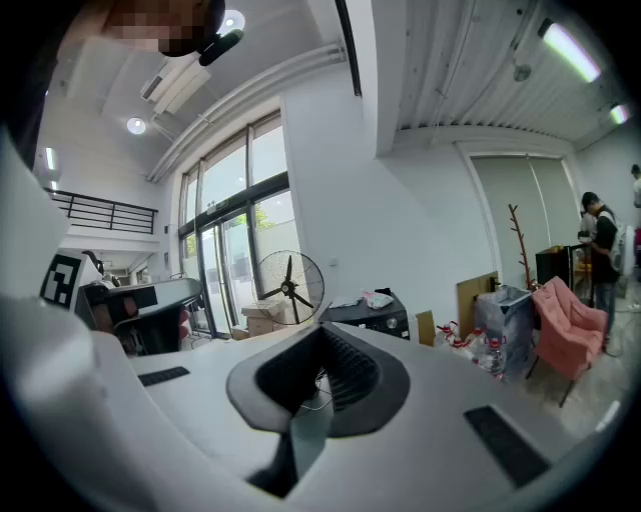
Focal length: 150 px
Where in the image do you see the standing fan, and how far from the camera (in feet)? (Use "None" if it's out of view.)
(291, 289), 5.5 feet
Taking the spot at pixel (364, 225) as the reference, how far behind it is the spot at pixel (201, 174) in depth? Reply in plain English.
By about 5.1 feet.
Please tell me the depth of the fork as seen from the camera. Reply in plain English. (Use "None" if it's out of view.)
None
